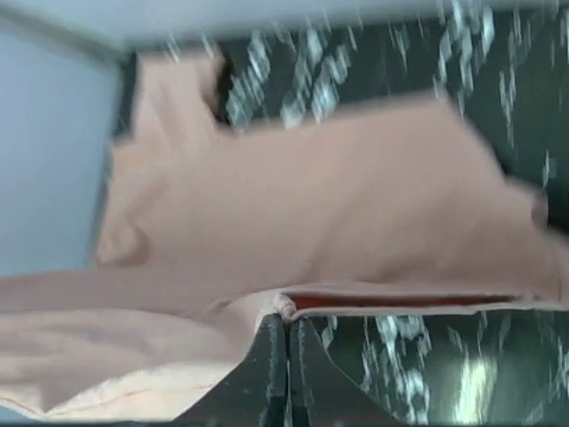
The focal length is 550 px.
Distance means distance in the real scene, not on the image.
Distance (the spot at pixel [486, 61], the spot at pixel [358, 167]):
135 millimeters.
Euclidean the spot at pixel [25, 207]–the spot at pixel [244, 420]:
772 millimeters.
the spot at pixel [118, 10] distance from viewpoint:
658 millimeters.
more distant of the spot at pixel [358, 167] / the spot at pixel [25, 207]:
The spot at pixel [25, 207].
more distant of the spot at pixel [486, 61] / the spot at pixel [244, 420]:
The spot at pixel [486, 61].
